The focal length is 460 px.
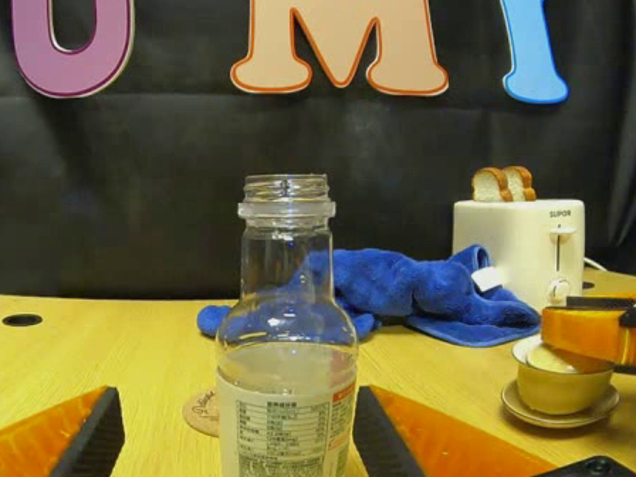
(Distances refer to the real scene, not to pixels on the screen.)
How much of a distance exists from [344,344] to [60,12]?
0.647 meters

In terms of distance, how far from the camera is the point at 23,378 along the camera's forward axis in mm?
325

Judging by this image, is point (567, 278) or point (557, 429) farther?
point (567, 278)

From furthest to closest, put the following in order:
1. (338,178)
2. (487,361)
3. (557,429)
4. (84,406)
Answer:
(338,178), (487,361), (557,429), (84,406)

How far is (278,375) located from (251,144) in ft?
1.617

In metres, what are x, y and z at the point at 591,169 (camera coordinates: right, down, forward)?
(0.530, -0.132, 0.749)

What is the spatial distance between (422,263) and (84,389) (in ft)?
1.197

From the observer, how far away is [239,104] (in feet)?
1.927

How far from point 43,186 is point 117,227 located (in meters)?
0.129

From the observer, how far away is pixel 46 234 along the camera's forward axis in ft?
1.845

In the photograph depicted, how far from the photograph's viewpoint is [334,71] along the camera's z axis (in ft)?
1.975

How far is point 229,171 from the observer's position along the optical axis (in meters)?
0.601

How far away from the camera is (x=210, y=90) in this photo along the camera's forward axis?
57.4 cm

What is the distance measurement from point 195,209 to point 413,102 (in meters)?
0.368

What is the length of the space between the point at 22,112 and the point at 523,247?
697 mm

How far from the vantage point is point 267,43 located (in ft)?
1.887

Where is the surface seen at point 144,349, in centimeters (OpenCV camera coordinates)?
(-17.3, 13.4, 42.9)

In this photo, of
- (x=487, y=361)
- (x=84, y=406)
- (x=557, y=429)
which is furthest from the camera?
(x=487, y=361)

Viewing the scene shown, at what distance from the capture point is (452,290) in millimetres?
475

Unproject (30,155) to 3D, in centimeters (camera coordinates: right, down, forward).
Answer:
(-40.2, -12.8, 53.6)

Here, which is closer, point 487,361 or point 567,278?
point 487,361

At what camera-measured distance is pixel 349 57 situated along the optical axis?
0.604 meters

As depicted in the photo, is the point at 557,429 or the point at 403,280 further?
the point at 403,280
